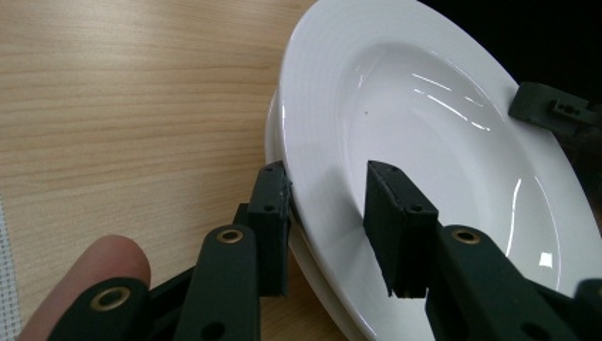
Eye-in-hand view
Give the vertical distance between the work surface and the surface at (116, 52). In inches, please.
0.0 inches.
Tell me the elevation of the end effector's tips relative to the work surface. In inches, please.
2.0 inches.
